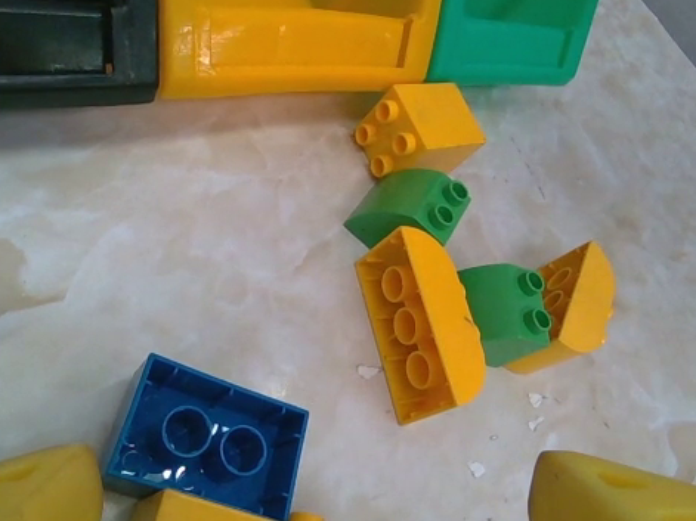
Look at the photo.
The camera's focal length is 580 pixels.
Compared with the blue lego at pixel (197, 434), which side edge of the frame is the curved yellow brick at pixel (581, 282) closer to, right or left? -> Right.
Someone says the curved yellow brick at pixel (581, 282) is farther from the camera than the blue lego at pixel (197, 434). Are they right? -> Yes.
If a point cloud filter discards everything nearer than a cutoff distance, which of the curved yellow brick at pixel (581, 282) or the blue lego at pixel (197, 434) could survive while the other is cut? -> The curved yellow brick.
If you tore the picture into two strips with a vertical tear separating the blue lego at pixel (197, 434) from the curved yellow brick at pixel (581, 282), which strip would the blue lego at pixel (197, 434) be on, the right or left strip? -> Left.
When handing tools across in bottom-to-top image order, which of the blue lego at pixel (197, 434) or the curved yellow brick at pixel (581, 282) passes over first? -> The blue lego.
